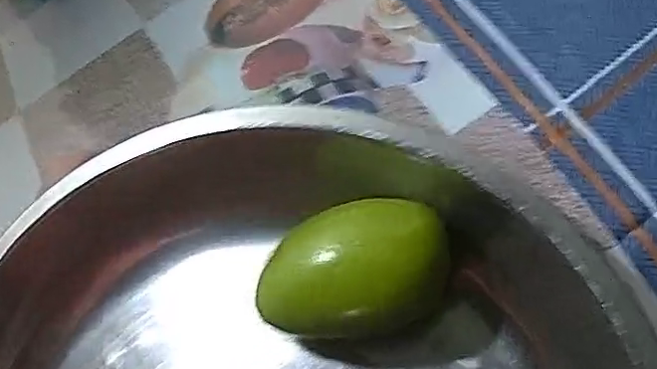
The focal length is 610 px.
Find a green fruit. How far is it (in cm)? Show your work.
Pixel: (353, 267)
Edge pixels: (261, 271), (451, 271)
Size in pixels = 451 - 261 = 190 px
True size: about 5.4 cm
Depth = focal length * true size / size in pixels = 610 * 5.4 / 190 = 17.3 cm
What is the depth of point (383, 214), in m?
0.167
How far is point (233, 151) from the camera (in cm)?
18.2
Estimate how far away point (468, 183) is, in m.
0.159
